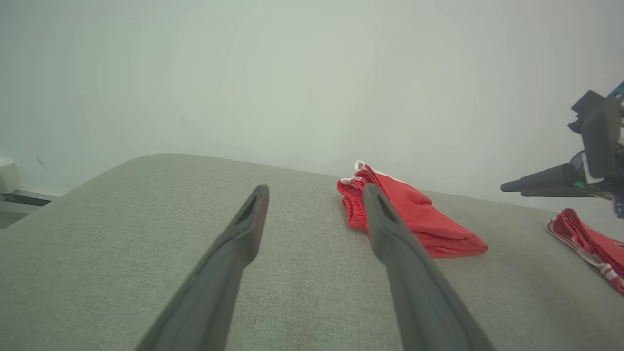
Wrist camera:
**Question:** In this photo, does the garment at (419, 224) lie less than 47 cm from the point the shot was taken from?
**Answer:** yes

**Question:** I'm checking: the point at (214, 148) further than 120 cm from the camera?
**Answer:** no

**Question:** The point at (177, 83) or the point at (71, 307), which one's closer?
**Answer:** the point at (71, 307)

